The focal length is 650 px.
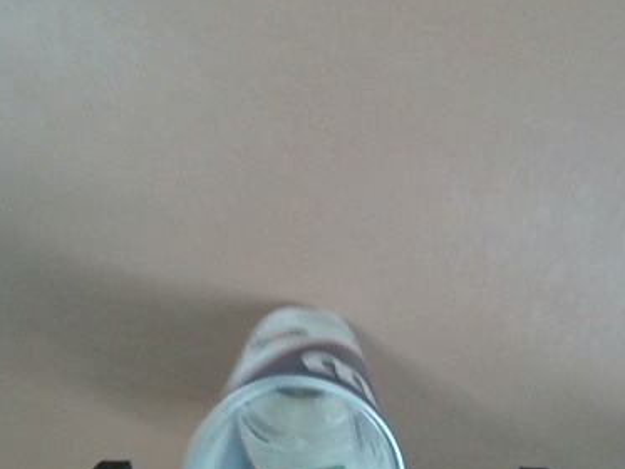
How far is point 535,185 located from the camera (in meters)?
0.420

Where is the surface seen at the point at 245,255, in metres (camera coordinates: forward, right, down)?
(0.422, -0.042, 0.014)

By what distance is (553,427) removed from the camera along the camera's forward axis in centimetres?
42.5

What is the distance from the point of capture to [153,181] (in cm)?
42.1

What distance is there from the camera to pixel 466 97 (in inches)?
16.47

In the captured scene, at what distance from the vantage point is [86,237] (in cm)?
42.2

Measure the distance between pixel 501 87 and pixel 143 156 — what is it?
0.234m

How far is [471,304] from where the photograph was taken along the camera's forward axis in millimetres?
423

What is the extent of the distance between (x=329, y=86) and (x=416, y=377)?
0.198m

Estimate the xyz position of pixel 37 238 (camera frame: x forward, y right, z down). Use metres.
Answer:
(0.422, -0.171, 0.003)

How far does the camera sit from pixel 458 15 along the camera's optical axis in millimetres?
416

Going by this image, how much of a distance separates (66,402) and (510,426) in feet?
0.957

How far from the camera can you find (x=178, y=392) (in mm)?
425

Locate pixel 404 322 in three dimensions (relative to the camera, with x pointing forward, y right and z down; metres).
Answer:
(0.423, 0.061, 0.058)

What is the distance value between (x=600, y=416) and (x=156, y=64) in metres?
0.374

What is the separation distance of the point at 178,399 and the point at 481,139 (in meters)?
0.259

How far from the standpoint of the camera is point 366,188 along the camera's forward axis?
42.1cm

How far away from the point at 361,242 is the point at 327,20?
14.2 centimetres
